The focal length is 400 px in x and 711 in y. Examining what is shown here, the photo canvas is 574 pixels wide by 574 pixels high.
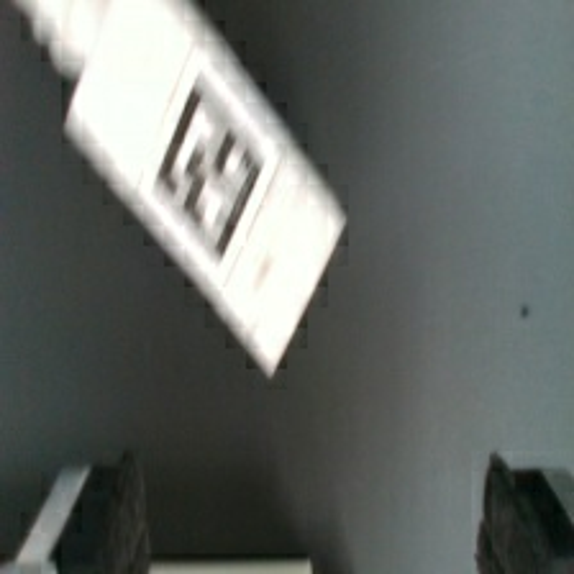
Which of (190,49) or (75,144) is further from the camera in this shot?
(75,144)

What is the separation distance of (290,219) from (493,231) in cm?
7.1

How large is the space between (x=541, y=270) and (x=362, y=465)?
0.070 m

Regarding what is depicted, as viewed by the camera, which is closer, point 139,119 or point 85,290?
point 139,119

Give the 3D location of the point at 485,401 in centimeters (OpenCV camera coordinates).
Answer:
(6.7, 2.3, 14.0)

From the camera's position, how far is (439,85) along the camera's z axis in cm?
12.6

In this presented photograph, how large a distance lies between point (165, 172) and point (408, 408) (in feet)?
0.300

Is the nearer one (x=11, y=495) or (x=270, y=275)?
(x=270, y=275)

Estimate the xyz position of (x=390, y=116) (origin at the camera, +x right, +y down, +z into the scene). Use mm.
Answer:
(31, -29, 127)

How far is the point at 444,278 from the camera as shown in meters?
0.134

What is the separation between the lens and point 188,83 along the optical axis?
0.100 metres

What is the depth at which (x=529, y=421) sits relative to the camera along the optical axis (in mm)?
141

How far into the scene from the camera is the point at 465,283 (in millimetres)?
135

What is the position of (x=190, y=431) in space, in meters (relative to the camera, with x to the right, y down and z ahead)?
(-0.035, 0.030, 0.143)

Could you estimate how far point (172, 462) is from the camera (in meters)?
0.145

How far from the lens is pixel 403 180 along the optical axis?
0.130 meters

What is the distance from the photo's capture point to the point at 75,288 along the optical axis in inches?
5.36

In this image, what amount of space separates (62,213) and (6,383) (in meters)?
0.041

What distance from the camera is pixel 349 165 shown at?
13.0cm

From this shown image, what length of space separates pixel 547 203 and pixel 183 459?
13.1 cm

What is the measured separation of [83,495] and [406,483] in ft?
0.353
